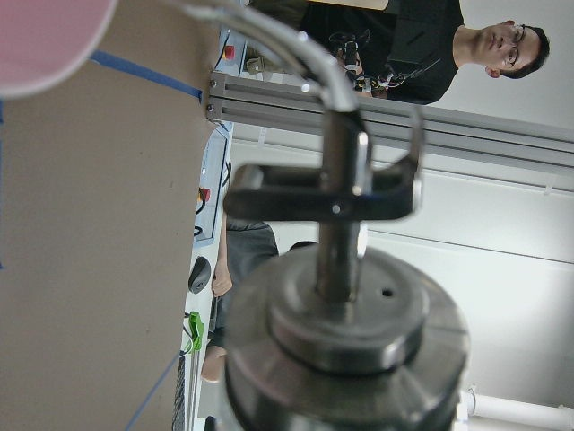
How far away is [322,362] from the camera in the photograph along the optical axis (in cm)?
13.3

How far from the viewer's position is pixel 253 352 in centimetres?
14.4

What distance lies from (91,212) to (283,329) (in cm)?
24.4

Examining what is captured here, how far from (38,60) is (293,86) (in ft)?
1.194

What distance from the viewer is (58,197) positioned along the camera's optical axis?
0.281 meters

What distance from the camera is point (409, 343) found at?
137 millimetres

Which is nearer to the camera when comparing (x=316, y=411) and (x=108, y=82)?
(x=316, y=411)

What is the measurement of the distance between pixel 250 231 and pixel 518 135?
114.4cm

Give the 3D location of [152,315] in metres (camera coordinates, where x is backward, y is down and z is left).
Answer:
(-0.513, 0.126, 0.167)

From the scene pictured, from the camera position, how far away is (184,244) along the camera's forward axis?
600 mm

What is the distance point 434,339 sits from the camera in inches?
5.71

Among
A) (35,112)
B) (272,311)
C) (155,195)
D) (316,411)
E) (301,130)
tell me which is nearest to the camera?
(316,411)

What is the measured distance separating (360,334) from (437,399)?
2.9cm

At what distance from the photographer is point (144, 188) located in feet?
1.396

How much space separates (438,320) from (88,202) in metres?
0.273

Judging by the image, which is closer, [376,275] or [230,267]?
[376,275]

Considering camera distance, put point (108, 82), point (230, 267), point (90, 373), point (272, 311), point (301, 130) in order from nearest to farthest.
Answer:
point (272, 311) → point (108, 82) → point (90, 373) → point (301, 130) → point (230, 267)

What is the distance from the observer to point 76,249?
314mm

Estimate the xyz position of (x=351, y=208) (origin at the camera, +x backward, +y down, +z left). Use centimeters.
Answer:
(-13.3, -0.2, -2.0)

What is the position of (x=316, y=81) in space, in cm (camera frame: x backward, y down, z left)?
(-14.8, -4.7, -1.0)

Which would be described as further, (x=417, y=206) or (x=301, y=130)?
(x=301, y=130)

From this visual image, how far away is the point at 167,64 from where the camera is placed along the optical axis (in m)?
0.428

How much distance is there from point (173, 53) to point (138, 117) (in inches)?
3.97
